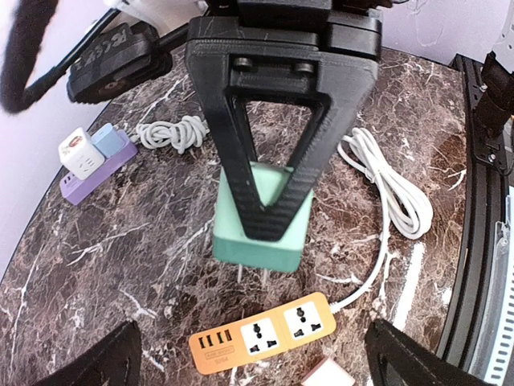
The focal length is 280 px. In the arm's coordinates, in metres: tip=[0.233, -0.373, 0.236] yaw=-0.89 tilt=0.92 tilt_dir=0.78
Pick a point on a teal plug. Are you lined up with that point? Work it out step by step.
Teal plug: pixel (281, 255)
Spot straight below the gripper: (282, 334)
Error right in the picture ≈ 0.010 m
Error up in the picture ≈ 0.036 m
Picture right, in the arm's axes = (cos(yaw), sin(yaw)) = (cos(-0.89), sin(-0.89)) = (0.629, -0.777)
Picture up, in the arm's axes = (-sin(yaw), cos(yaw)) = (0.777, 0.629)
Move = error right × picture right + error up × picture up = 0.010 × (0.629, -0.777) + 0.036 × (0.777, 0.629) = (0.034, 0.015) m
Target = tip + move = (0.233, -0.373) + (0.034, 0.015) = (0.267, -0.358) m
Distance to move = √(0.034² + 0.015²) = 0.037 m
Lined up (within 0.02 m)? 0.037 ≥ 0.02, so no
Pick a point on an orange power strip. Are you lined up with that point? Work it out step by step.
Orange power strip: pixel (263, 335)
Spot straight below the gripper: (282, 334)
Error right in the picture ≈ -0.020 m
Error up in the picture ≈ -0.001 m
Picture right, in the arm's axes = (cos(yaw), sin(yaw)) = (cos(-0.89), sin(-0.89)) = (0.629, -0.777)
Picture up, in the arm's axes = (-sin(yaw), cos(yaw)) = (0.777, 0.629)
Move = error right × picture right + error up × picture up = -0.020 × (0.629, -0.777) + (-0.001) × (0.777, 0.629) = (-0.013, 0.015) m
Target = tip + move = (0.233, -0.373) + (-0.013, 0.015) = (0.220, -0.358) m
Distance to move = √((-0.013)² + 0.015²) = 0.01985 m
Lined up (within 0.02 m)? 0.01985 < 0.02, so yes
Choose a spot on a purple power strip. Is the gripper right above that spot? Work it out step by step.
Purple power strip: pixel (75, 189)
Spot straight below the gripper: (282, 334)
Error right in the picture ≈ -0.334 m
Error up in the picture ≈ 0.211 m
Picture right, in the arm's axes = (cos(yaw), sin(yaw)) = (cos(-0.89), sin(-0.89)) = (0.629, -0.777)
Picture up, in the arm's axes = (-sin(yaw), cos(yaw)) = (0.777, 0.629)
Move = error right × picture right + error up × picture up = -0.334 × (0.629, -0.777) + 0.211 × (0.777, 0.629) = (-0.046, 0.392) m
Target = tip + move = (0.233, -0.373) + (-0.046, 0.392) = (0.187, 0.019) m
Distance to move = √((-0.046)² + 0.392²) = 0.395 m
Lined up (within 0.02 m)? 0.395 ≥ 0.02, so no
